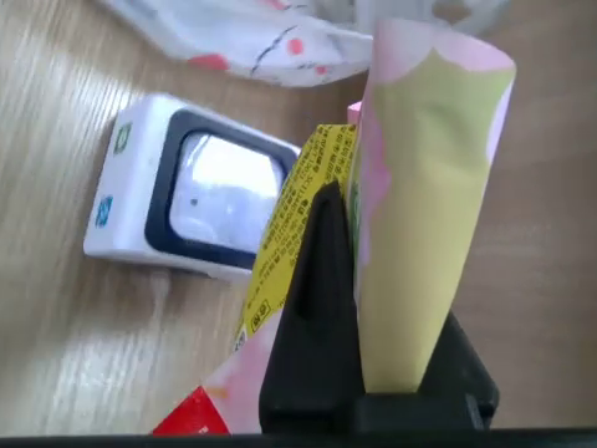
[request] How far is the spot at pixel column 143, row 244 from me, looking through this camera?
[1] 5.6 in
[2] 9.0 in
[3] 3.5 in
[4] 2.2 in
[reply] [2] 9.0 in
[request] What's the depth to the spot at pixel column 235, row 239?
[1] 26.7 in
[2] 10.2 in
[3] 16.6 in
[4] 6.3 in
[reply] [2] 10.2 in
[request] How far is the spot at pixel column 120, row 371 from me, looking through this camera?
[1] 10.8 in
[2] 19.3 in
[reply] [1] 10.8 in
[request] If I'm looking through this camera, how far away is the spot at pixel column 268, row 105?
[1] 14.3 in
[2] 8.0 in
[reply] [1] 14.3 in
